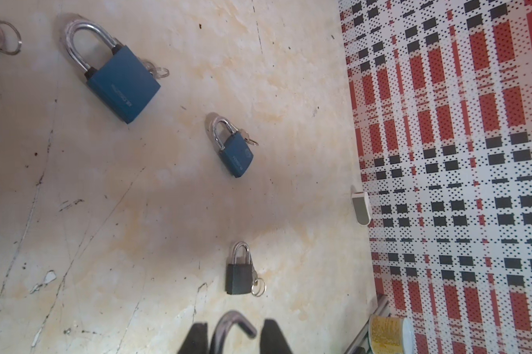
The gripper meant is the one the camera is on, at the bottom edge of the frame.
**Question:** The padlock @ (122, 84) - right of the hand or not?
1. No
2. Yes
**Answer:** 1.

**Question:** Which vertical adjustment, up or down in the camera picture, aims the jaws straight at the padlock @ (122, 84)?
1. down
2. up
**Answer:** 2.

**Question:** Tool tip moves 10 cm along its heading. Still short of the padlock @ (122, 84) afterwards?
1. No
2. Yes
**Answer:** 2.

